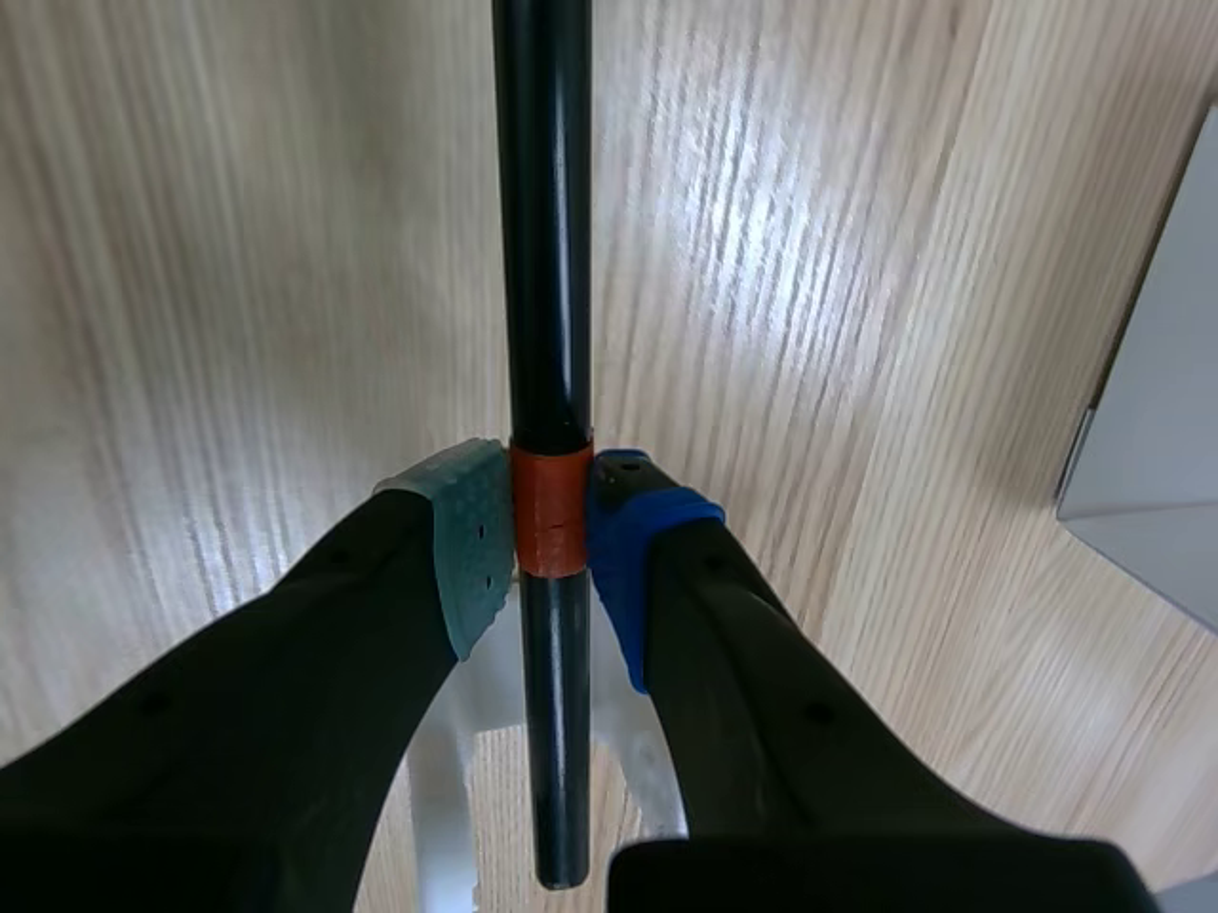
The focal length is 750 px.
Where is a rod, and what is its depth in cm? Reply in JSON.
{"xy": [543, 250], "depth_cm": 9.1}
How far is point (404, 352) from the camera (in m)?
0.14
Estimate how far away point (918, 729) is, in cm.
25.7
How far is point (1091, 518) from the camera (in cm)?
20.2
